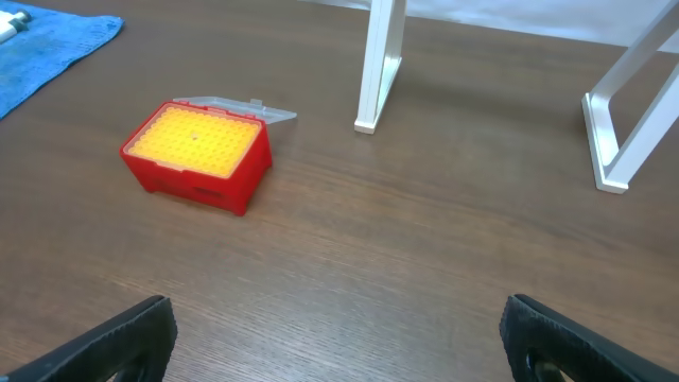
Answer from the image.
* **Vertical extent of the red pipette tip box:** 59 mm
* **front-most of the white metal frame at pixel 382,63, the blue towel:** The white metal frame
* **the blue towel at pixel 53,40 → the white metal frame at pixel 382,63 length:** 551 mm
